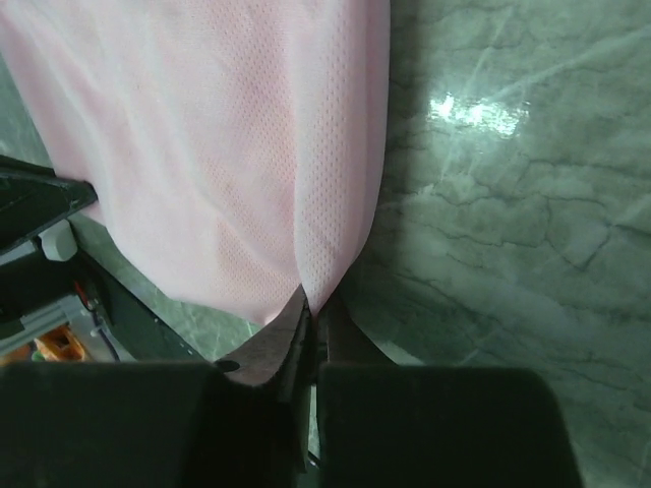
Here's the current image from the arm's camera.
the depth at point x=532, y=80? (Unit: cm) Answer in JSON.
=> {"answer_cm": 7.7}
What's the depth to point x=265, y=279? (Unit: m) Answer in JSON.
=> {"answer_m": 0.160}
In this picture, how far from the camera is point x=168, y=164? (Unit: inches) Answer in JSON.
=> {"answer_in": 6.9}
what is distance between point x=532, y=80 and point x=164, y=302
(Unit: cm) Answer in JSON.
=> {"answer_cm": 29.5}
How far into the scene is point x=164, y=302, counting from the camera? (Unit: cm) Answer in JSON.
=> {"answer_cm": 30.6}
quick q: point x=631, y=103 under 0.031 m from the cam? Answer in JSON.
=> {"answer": false}
